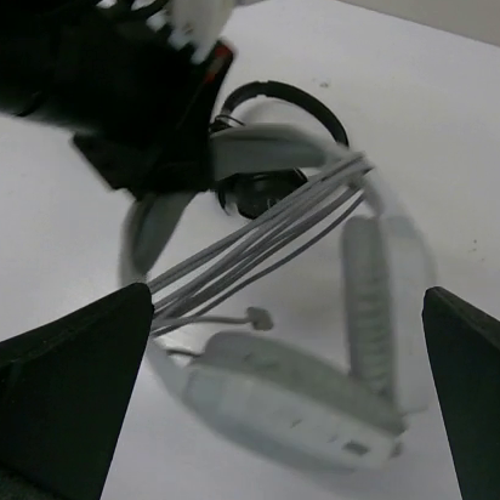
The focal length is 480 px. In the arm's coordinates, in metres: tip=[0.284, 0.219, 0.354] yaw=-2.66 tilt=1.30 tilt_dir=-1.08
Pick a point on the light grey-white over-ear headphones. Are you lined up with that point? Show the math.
Light grey-white over-ear headphones: at (261, 391)
Going straight down, the gripper lands at: (303, 361)
Error right in the picture ≈ -0.021 m
Error up in the picture ≈ -0.016 m
Picture right, in the arm's axes = (cos(yaw), sin(yaw)) = (cos(-2.66), sin(-2.66)) = (-0.886, -0.463)
Picture up, in the arm's axes = (-sin(yaw), cos(yaw)) = (0.463, -0.886)
Move = error right × picture right + error up × picture up = -0.021 × (-0.886, -0.463) + (-0.016) × (0.463, -0.886) = (0.011, 0.024) m
Target = tip + move = (0.284, 0.219) + (0.011, 0.024) = (0.295, 0.243) m
Distance to move = √(0.011² + 0.024²) = 0.026 m
Lined up (within 0.02 m)? 0.026 ≥ 0.02, so no
